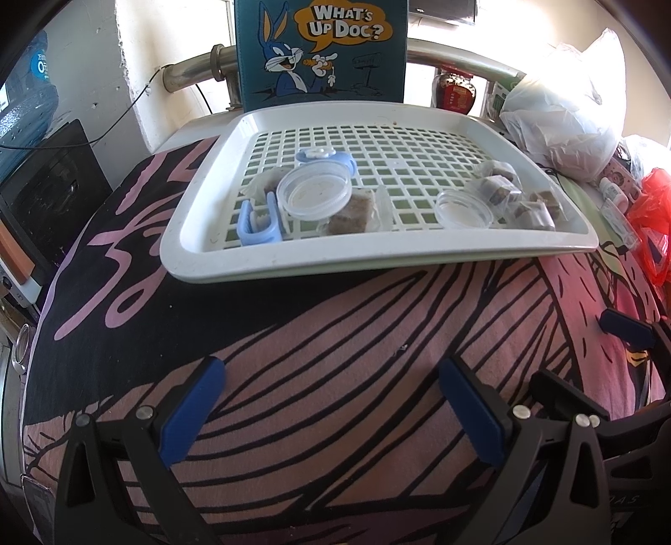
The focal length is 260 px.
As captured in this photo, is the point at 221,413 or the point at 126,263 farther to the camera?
the point at 126,263

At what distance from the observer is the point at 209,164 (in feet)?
0.540

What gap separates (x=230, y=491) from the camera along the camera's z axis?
7.6cm

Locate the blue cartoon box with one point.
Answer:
(321, 53)

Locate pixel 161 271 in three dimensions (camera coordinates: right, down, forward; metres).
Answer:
(-0.116, -0.008, 0.147)

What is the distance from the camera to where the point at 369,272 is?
0.146 metres

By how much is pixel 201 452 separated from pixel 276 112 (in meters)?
0.322

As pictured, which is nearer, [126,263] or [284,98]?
[126,263]

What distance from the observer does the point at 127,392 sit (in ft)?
0.324

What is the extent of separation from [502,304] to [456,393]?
74mm

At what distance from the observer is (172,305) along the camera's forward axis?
0.132 metres

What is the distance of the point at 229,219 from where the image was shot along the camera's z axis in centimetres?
16.0

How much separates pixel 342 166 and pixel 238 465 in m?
0.160

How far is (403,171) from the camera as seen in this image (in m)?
0.196

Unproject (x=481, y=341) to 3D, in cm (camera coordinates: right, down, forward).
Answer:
(7.9, 3.1, 11.8)

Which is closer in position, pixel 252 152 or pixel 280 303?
pixel 280 303

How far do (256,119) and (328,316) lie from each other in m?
0.256

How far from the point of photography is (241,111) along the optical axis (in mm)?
366
